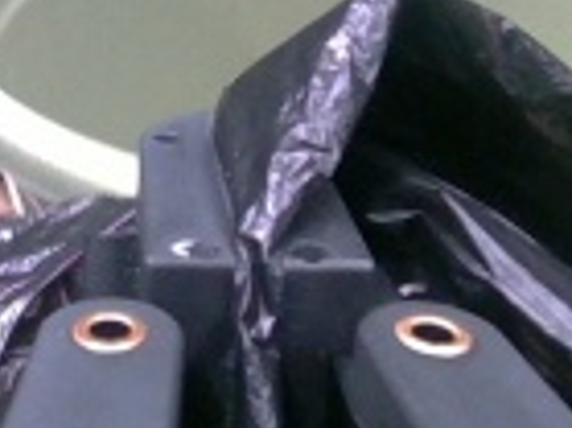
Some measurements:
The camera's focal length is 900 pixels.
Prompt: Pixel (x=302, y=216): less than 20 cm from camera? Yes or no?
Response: yes

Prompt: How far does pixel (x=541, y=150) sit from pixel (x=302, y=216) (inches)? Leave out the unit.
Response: 1.8

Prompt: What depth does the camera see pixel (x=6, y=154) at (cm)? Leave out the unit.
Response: 15.5

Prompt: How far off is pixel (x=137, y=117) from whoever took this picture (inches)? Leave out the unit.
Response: 11.4

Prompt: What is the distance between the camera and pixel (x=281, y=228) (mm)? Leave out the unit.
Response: 85

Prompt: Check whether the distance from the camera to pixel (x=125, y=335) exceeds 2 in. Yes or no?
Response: yes

